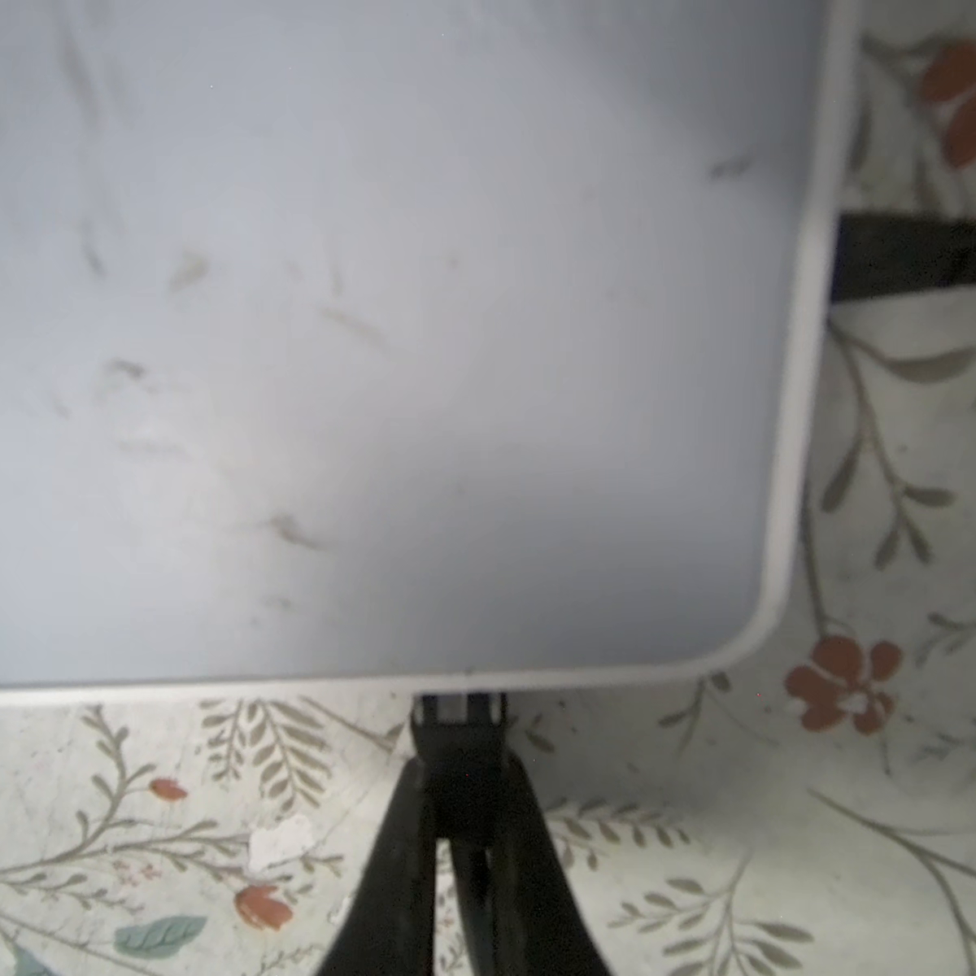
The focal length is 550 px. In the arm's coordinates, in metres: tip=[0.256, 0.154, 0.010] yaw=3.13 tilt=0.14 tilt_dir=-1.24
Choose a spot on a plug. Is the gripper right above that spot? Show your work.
Plug: at (938, 256)
Where the gripper would land: (461, 776)
Offset right in the image ≈ 0.055 m
Offset up in the image ≈ 0.080 m
Image right, in the arm's axes = (cos(yaw), sin(yaw)) = (cos(3.13), sin(3.13)) = (-1.000, 0.012)
Image up, in the arm's axes = (-sin(yaw), cos(yaw)) = (-0.012, -1.000)
Move = offset right × image right + offset up × image up = 0.055 × (-1.000, 0.012) + 0.080 × (-0.012, -1.000) = (-0.056, -0.079) m
New position = tip + move = (0.256, 0.154) + (-0.056, -0.079) = (0.200, 0.075) m
Length of the move = √((-0.056)² + (-0.079)²) = 0.097 m
Lined up (within 0.02 m)? 0.097 ≥ 0.02, so no
